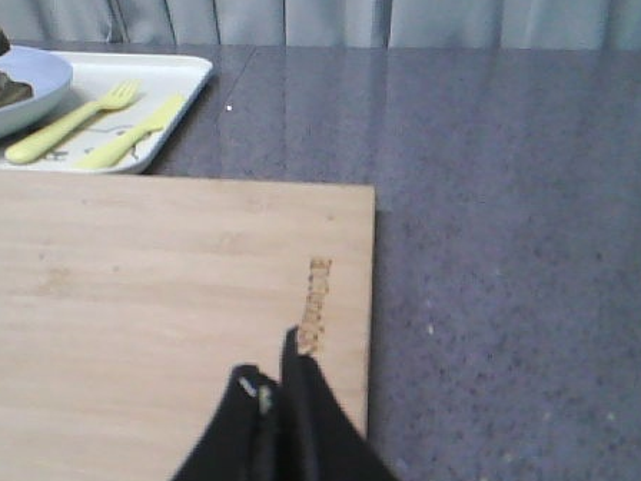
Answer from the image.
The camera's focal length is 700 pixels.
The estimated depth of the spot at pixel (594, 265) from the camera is 0.370 m.
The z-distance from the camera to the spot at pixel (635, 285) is 0.355 m.
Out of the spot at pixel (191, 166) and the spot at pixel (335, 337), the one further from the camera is the spot at pixel (191, 166).
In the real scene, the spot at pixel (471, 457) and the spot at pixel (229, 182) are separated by 0.215 m, point to point.
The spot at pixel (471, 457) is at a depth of 0.257 m.
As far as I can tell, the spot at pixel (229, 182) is 0.409 m from the camera.
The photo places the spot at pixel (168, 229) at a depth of 0.359 m.
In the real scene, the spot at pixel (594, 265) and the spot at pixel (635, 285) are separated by 0.022 m, point to point.
